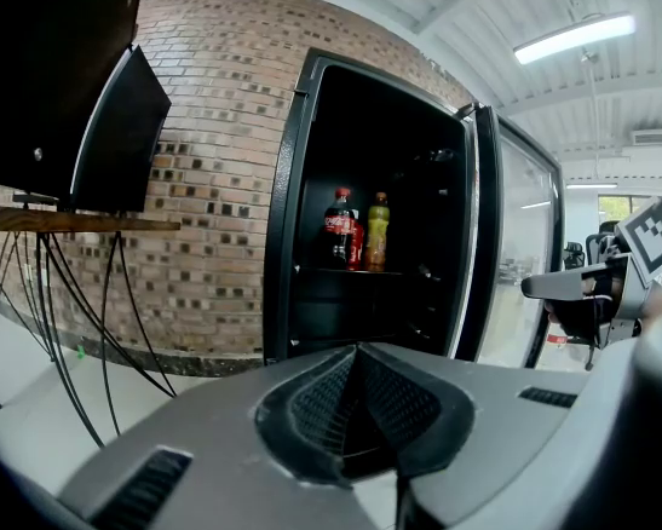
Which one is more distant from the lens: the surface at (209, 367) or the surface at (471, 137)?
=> The surface at (209, 367) is farther.
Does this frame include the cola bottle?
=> yes
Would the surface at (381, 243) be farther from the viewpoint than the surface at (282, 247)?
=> yes
